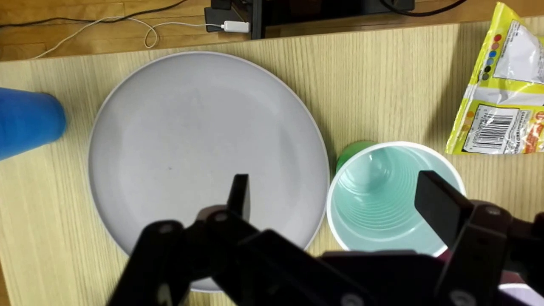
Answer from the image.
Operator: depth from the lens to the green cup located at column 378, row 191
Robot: Approximately 32.3 centimetres.
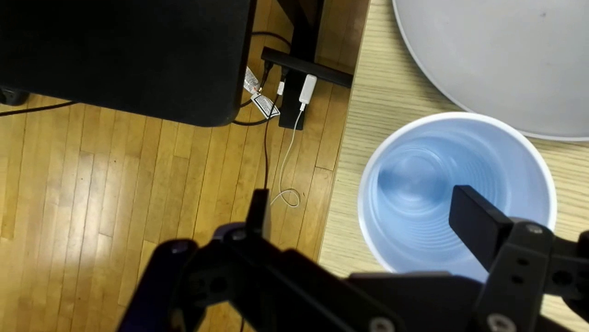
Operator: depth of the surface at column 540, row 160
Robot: Approximately 16.2 centimetres.
